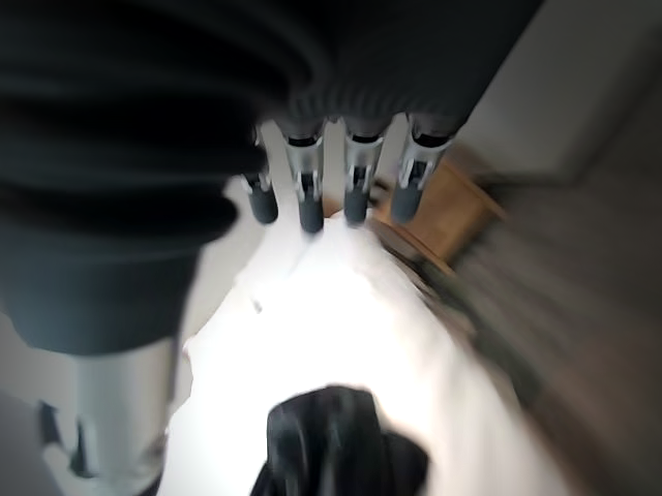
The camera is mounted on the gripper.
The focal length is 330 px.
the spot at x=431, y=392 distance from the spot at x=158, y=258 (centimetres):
38.8
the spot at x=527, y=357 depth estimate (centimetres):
96.2
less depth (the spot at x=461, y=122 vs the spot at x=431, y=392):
spot at x=461, y=122
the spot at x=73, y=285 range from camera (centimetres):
7.5
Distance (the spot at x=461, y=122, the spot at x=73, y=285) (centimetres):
10.3
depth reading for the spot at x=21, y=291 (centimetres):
7.4
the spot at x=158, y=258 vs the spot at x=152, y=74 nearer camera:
spot at x=152, y=74
